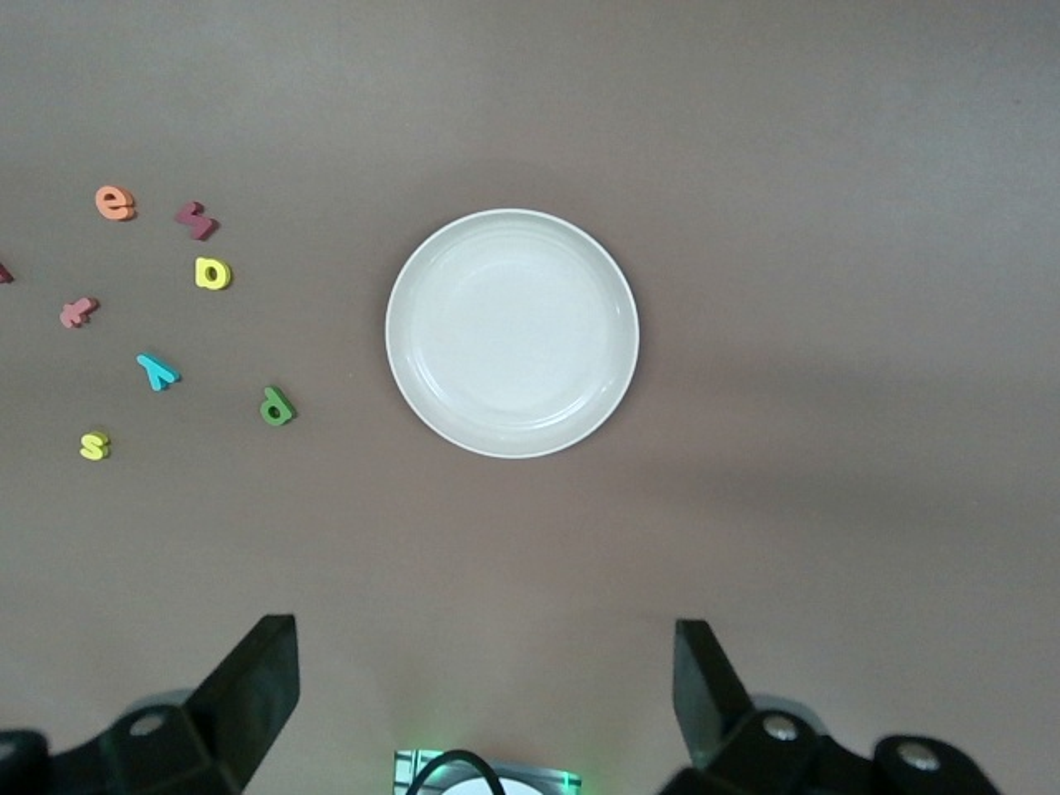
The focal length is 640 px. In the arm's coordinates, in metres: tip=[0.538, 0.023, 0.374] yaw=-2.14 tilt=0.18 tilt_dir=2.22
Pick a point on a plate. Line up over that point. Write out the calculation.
Plate: at (514, 332)
Where the gripper would land: (544, 343)
Offset right in the picture ≈ -0.024 m
Offset up in the picture ≈ 0.010 m
Picture right, in the arm's axes = (cos(yaw), sin(yaw)) = (cos(-2.14), sin(-2.14)) = (-0.539, -0.842)
Picture up, in the arm's axes = (-sin(yaw), cos(yaw)) = (0.842, -0.539)
Move = offset right × picture right + offset up × picture up = -0.024 × (-0.539, -0.842) + 0.010 × (0.842, -0.539) = (0.021, 0.015) m
New position = tip + move = (0.538, 0.023) + (0.021, 0.015) = (0.559, 0.038) m
Distance to move = √(0.021² + 0.015²) = 0.026 m
Already lined up (within 0.02 m)? 0.026 ≥ 0.02, so no
